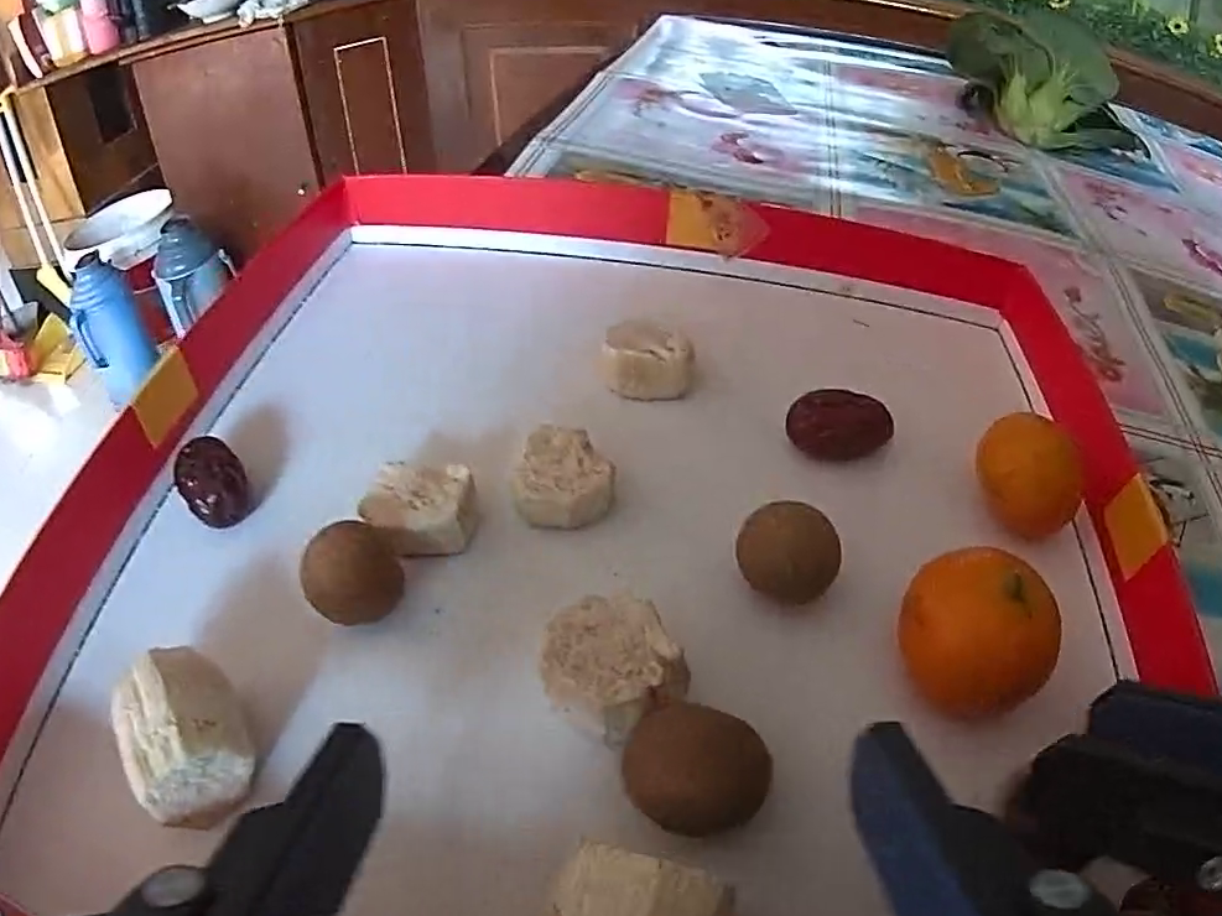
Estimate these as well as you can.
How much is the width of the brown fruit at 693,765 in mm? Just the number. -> 26
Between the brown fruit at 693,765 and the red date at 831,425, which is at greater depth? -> red date
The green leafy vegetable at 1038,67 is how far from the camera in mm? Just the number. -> 375
